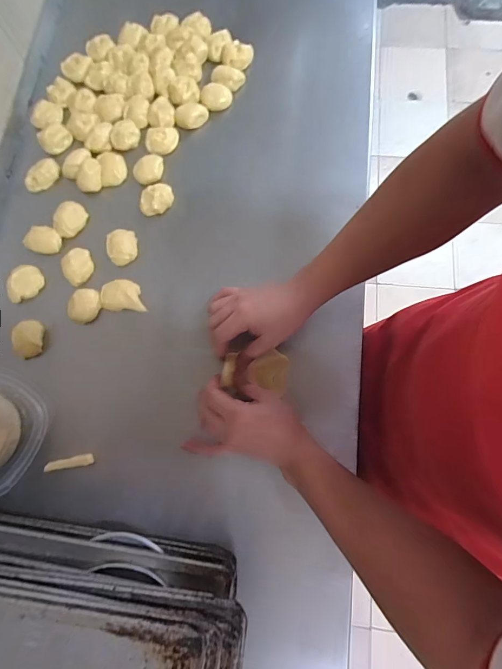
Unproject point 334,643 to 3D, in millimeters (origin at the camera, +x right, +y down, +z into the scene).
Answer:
(100, 370, 421)

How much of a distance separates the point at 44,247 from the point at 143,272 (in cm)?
16.9

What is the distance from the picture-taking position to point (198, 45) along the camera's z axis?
0.64m

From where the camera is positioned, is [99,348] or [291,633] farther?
[99,348]

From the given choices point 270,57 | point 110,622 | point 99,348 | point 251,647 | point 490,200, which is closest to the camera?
point 110,622

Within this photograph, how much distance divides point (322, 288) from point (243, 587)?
37.7 centimetres

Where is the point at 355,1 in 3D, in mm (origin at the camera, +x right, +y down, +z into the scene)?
(199, -635, 677)

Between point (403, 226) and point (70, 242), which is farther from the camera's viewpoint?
point (70, 242)

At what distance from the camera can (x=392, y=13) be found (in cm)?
178.0

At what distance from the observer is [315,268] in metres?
0.42

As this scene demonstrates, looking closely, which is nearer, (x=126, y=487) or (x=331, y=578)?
(x=331, y=578)

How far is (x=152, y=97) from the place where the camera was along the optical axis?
62.9 centimetres

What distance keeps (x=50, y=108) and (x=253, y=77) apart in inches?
14.49

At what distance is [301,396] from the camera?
50.1cm

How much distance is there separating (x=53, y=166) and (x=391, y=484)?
28.01 inches

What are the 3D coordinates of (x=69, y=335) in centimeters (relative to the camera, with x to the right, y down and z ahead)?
(-28.3, 0.1, 54.8)

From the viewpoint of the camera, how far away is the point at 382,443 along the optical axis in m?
0.47

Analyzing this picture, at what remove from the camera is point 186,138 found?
61.0 centimetres

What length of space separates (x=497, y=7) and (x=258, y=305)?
2469 mm

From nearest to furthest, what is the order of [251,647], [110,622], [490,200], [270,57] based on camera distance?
[110,622], [490,200], [251,647], [270,57]

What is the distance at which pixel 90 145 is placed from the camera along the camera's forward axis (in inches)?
23.92

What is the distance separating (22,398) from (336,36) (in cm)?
83.2

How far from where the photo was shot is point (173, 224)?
22.65 inches
